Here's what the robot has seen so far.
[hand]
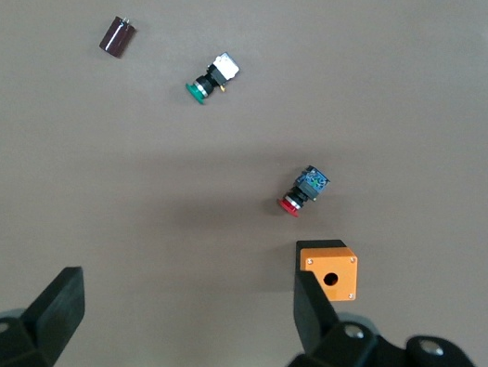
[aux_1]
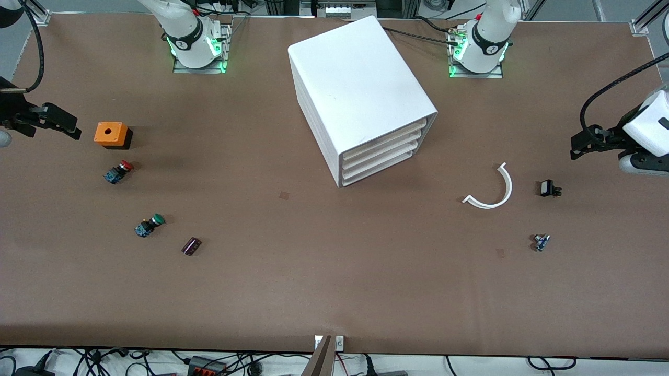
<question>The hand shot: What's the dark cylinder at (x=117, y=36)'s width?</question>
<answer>Roughly 0.034 m.</answer>
